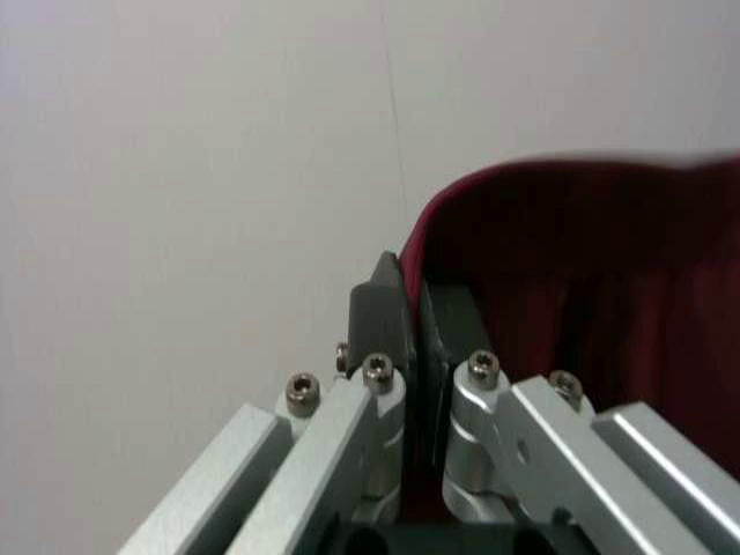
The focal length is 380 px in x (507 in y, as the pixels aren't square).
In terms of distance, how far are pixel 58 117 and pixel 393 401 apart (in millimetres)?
595

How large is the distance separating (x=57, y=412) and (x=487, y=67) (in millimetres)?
711

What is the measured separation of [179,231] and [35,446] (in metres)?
0.30

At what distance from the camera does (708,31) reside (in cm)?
58.1

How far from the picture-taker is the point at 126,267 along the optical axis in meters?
0.51

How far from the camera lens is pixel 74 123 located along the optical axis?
0.49 meters

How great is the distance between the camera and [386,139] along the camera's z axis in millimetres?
540

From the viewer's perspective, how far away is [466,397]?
3.43 inches

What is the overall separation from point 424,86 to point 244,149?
264 mm

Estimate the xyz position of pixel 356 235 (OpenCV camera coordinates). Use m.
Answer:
(-0.014, -0.048, 0.547)

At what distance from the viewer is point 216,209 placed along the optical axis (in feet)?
1.71

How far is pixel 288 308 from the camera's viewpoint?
1.786 ft

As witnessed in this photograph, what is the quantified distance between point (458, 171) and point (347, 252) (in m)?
0.19

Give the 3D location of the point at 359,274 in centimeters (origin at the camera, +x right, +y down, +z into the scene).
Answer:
(-1.0, -0.6, 55.1)

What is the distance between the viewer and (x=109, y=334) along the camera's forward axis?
51.8 centimetres

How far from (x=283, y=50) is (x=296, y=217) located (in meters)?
0.17

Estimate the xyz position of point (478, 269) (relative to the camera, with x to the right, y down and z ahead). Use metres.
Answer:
(0.051, -0.003, 0.170)

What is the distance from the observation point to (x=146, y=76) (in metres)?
0.49
